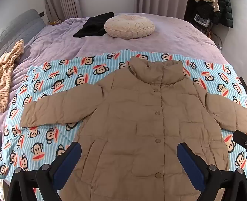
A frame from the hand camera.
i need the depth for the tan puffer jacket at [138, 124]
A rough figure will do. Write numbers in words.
three hundred thirty-eight millimetres

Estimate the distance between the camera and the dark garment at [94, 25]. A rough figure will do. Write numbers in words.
seven hundred ninety-seven millimetres

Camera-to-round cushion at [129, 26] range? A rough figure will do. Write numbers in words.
six hundred twenty-six millimetres

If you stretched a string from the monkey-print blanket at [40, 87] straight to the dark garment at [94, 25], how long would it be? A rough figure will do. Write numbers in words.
six hundred sixty-one millimetres

